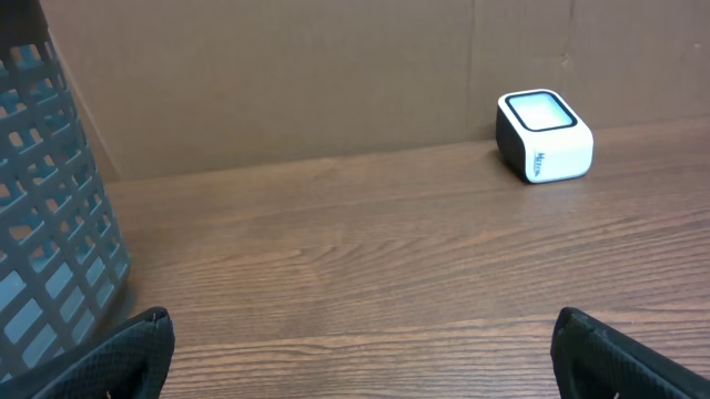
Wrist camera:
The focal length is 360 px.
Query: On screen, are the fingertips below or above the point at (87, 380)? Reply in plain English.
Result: The fingertips appear above the point at (87, 380) in the frame.
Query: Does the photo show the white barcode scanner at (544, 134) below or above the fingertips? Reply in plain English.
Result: The white barcode scanner at (544, 134) appears above the fingertips in the photo.
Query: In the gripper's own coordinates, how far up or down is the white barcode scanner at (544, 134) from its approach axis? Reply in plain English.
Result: Move 0.052 meters down.
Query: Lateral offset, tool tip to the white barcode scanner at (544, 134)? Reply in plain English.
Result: That's 0.235 meters right.
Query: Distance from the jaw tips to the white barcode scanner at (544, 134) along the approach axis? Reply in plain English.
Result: I'd say 0.374 meters.
